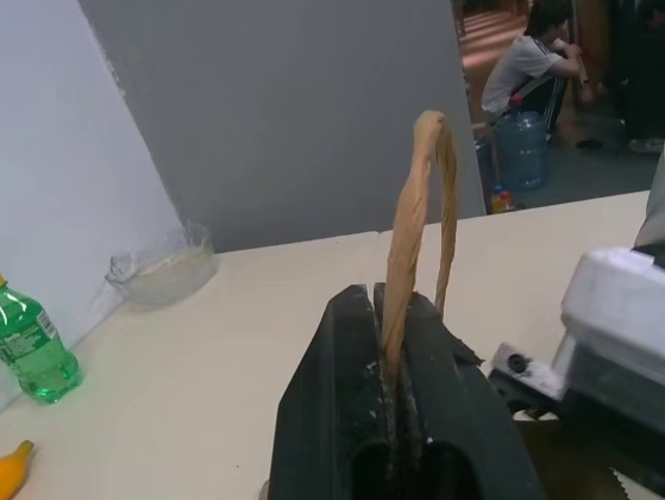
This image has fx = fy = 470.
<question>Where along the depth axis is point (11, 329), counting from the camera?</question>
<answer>504 mm</answer>
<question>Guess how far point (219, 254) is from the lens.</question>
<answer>801 mm</answer>
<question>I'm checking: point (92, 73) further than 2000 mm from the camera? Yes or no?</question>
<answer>no</answer>
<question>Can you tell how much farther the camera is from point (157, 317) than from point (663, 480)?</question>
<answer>545 mm</answer>
